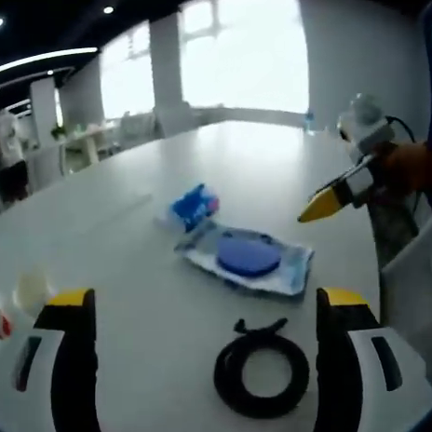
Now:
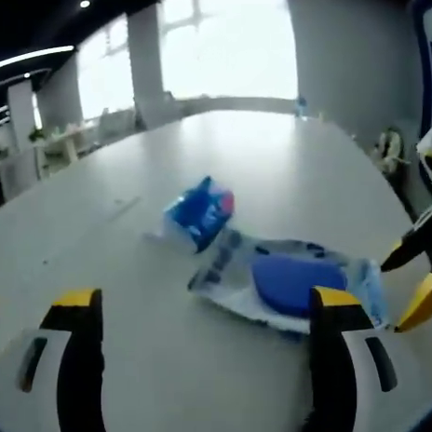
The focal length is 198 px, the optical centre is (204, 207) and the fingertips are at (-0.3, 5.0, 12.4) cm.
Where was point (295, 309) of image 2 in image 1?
[238, 270]
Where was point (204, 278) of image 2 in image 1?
[185, 246]
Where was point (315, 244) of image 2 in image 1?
[267, 235]
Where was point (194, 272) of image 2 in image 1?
[178, 242]
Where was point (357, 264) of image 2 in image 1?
[293, 250]
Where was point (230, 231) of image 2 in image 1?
[208, 220]
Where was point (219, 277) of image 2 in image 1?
[195, 246]
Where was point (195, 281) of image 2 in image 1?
[178, 247]
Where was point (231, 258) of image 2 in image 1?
[204, 236]
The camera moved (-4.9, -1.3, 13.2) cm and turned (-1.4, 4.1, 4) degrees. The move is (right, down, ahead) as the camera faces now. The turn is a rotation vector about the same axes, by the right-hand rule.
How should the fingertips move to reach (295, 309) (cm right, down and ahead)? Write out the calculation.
In image 1: (238, 270)
Lens distortion: too large to triangulate
Depth ≈ 15.1 cm
Right of the camera ≈ 8.4 cm
Down from the camera ≈ 9.4 cm
Offset = (right, down, depth) - fingertips = (8.4, 9.4, 15.1) - (-0.3, 5.0, 12.4) = (8.7, 4.4, 2.7) cm
Between the fingers? no
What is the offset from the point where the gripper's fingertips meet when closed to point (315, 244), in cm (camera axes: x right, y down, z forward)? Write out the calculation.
In image 1: (267, 235)
Lens distortion: too large to triangulate
Depth ≈ 22.5 cm
Right of the camera ≈ 14.3 cm
Down from the camera ≈ 4.8 cm
Offset = (right, down, depth) - fingertips = (14.3, 4.8, 22.5) - (-0.3, 5.0, 12.4) = (14.6, -0.2, 10.1) cm
Between the fingers? no
